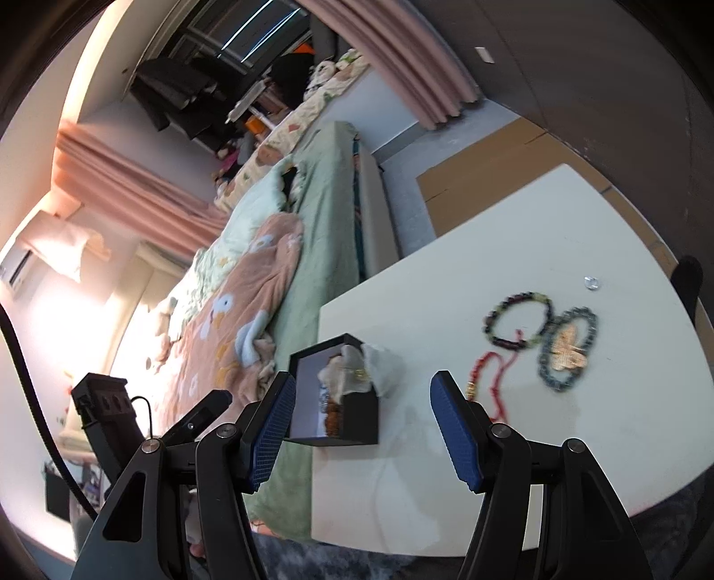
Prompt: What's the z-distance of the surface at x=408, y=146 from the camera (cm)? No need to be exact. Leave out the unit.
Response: 152

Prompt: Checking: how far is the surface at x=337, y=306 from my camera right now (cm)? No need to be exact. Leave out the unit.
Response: 44

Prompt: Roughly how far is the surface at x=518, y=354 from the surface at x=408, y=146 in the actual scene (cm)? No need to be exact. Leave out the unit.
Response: 169

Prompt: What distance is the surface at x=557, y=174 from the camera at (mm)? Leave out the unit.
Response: 246

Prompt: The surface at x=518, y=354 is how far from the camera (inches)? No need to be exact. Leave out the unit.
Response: 8

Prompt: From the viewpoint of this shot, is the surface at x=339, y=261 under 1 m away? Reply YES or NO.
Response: YES

